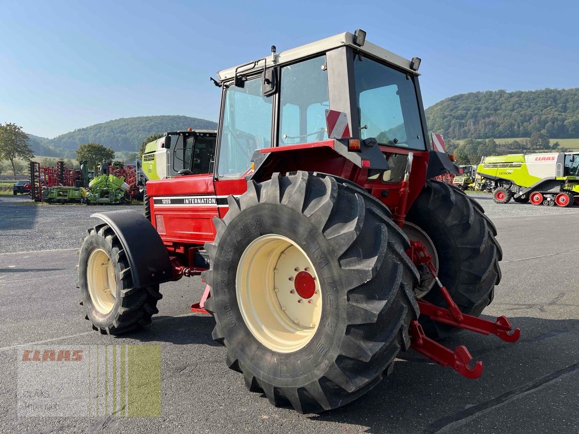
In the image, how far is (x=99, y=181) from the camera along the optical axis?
25.2m

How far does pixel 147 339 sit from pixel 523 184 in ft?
93.4

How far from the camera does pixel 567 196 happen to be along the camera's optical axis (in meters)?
24.4

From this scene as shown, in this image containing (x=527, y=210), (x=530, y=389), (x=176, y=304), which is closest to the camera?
(x=530, y=389)

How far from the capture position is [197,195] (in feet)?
13.9

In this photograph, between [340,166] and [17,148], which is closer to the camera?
[340,166]

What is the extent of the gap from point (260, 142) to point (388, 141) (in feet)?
3.58

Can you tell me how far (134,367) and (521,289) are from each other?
5171mm

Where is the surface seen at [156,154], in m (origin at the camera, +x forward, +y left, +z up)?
(14.09, 4.58, 2.14)

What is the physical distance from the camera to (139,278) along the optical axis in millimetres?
3879

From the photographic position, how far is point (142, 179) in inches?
1065

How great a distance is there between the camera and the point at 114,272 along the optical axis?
4.05m

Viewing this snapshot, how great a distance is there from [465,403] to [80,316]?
4.16 meters

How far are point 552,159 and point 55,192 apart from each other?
30702 millimetres

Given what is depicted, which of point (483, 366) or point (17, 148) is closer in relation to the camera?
point (483, 366)

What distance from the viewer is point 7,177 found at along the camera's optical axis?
63.7 metres

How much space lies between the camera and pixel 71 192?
2595 cm

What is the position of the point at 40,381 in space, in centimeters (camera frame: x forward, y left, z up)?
(311, 189, -125)

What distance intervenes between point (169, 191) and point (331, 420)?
3.10 meters

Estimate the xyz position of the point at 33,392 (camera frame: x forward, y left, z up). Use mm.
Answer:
(2938, 1830, -1258)

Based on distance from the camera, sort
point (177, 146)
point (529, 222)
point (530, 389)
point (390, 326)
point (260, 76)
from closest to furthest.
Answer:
point (390, 326), point (530, 389), point (260, 76), point (177, 146), point (529, 222)

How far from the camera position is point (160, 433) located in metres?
2.43
